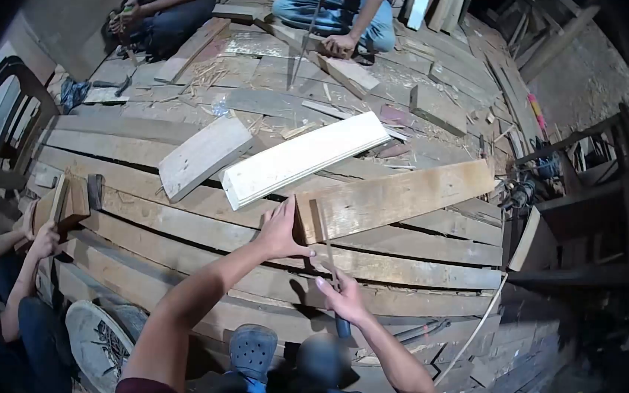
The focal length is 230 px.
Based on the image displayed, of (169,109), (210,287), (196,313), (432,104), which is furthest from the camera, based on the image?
(432,104)

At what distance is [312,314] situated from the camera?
22.49 inches

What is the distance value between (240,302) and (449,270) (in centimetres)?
61.8

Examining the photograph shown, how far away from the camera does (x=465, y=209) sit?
65.5cm

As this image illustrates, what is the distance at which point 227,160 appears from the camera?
0.53 meters

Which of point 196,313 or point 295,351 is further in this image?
point 295,351

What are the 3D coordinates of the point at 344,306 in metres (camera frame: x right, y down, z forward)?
(0.056, 0.205, 0.390)

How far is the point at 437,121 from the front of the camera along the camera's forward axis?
824 mm

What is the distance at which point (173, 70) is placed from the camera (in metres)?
0.71

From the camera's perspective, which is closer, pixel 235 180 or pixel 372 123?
pixel 235 180

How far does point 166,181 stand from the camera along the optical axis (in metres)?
0.46

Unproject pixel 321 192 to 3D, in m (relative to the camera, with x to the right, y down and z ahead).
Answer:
(0.017, -0.009, 0.506)

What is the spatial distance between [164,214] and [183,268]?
0.490 ft

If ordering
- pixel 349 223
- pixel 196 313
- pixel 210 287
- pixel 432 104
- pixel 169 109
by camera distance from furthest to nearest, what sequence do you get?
pixel 432 104, pixel 169 109, pixel 349 223, pixel 210 287, pixel 196 313

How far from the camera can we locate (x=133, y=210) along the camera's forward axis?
48.1 centimetres

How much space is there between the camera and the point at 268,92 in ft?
2.49

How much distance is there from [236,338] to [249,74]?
866mm

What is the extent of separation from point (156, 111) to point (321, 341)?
923mm

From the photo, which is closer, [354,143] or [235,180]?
[235,180]

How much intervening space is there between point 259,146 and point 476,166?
2.176 ft

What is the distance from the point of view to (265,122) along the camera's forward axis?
0.73m

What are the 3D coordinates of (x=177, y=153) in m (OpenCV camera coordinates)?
(-0.340, -0.110, 0.488)

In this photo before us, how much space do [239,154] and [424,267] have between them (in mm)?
594
